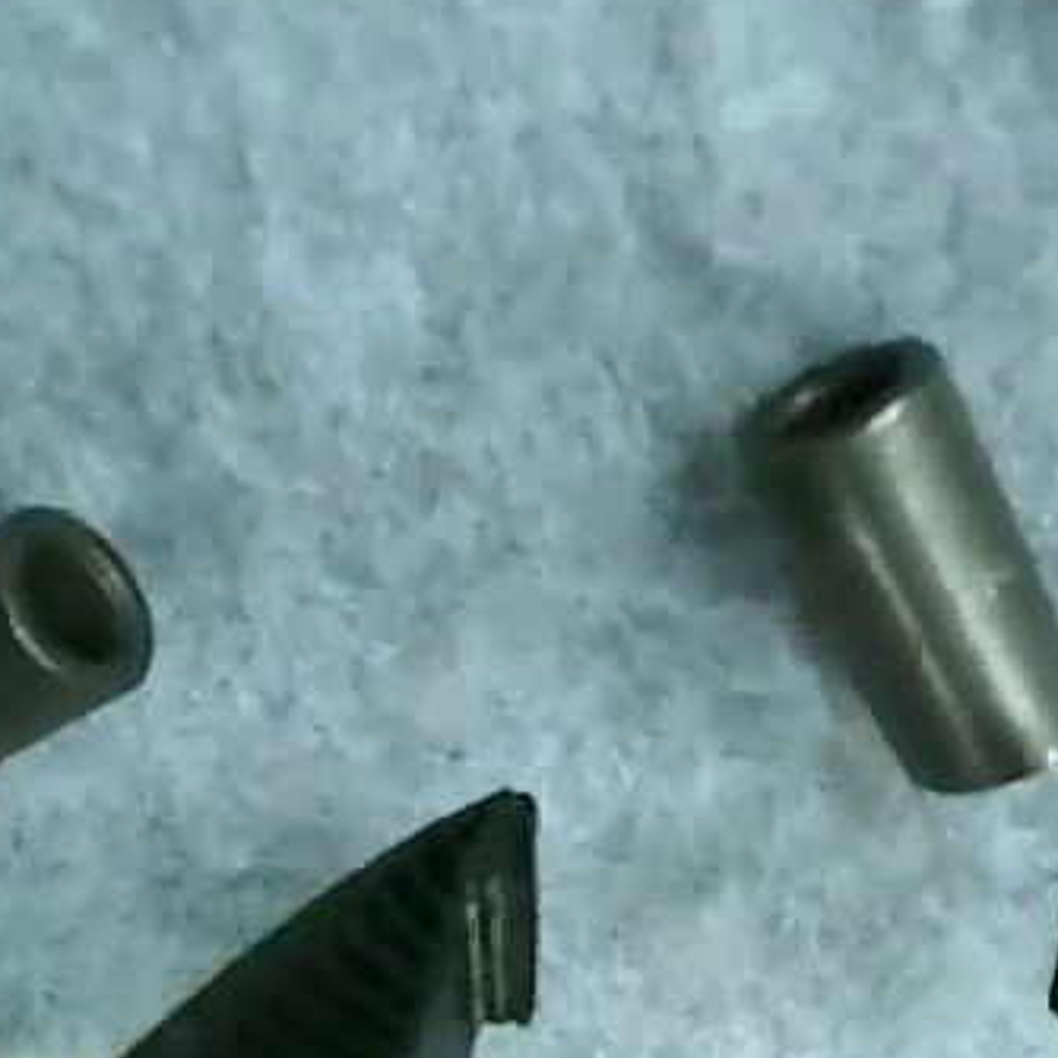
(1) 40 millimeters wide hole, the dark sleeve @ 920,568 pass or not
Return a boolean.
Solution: True
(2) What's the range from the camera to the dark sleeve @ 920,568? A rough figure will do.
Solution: 11 centimeters.
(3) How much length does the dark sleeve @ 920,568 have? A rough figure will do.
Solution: 4 centimeters.
